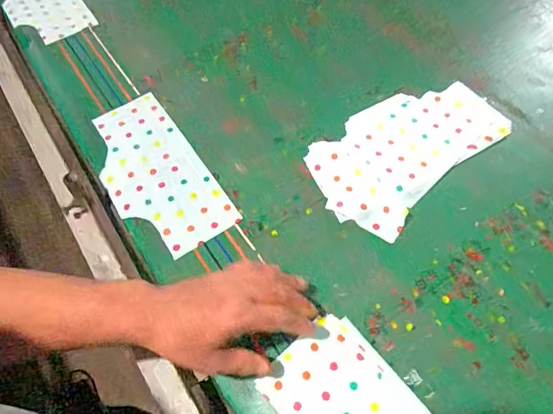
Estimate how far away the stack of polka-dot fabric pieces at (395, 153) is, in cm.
65.1
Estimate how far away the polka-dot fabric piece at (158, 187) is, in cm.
66.0
